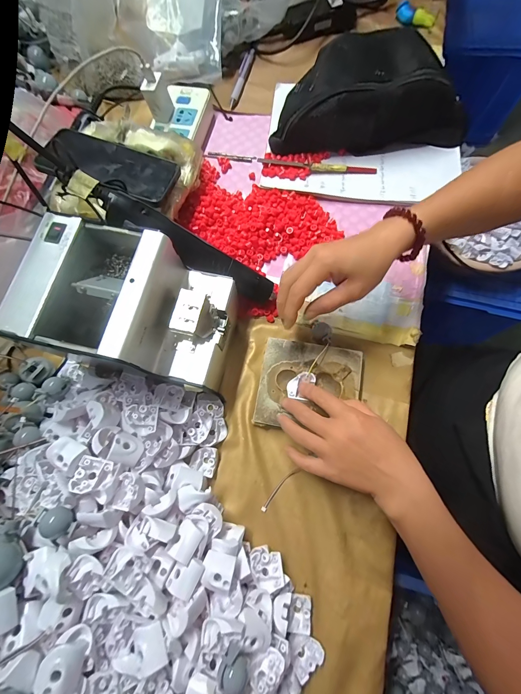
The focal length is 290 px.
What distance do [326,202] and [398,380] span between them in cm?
28.1

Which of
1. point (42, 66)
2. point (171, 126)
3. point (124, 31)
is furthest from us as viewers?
point (42, 66)

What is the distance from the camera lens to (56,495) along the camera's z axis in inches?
11.14

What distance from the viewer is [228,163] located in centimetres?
48.2

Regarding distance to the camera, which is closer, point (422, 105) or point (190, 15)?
point (422, 105)

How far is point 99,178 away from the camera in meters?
0.37

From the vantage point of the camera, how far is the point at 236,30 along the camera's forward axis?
1.808 ft

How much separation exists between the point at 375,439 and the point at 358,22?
2.626 feet

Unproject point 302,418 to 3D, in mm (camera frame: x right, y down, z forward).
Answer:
(41, 71, 286)

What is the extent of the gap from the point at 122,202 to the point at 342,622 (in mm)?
495

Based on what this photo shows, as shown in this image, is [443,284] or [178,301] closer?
[178,301]

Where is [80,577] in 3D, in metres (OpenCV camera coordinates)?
(-0.156, 0.201, 0.253)

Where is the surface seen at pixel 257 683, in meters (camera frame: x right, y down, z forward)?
(-0.002, 0.288, 0.249)

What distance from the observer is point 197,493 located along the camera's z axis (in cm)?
29.6

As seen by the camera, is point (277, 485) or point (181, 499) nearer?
point (181, 499)

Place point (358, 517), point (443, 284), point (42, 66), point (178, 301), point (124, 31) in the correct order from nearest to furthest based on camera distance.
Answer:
point (178, 301)
point (358, 517)
point (124, 31)
point (42, 66)
point (443, 284)

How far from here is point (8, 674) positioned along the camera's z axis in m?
0.23

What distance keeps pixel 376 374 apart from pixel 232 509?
9.32 inches

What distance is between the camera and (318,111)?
41.4cm

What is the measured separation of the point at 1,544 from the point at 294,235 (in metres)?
0.46

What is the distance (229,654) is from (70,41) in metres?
0.89

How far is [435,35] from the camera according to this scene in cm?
55.4

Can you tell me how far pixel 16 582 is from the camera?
0.26 meters
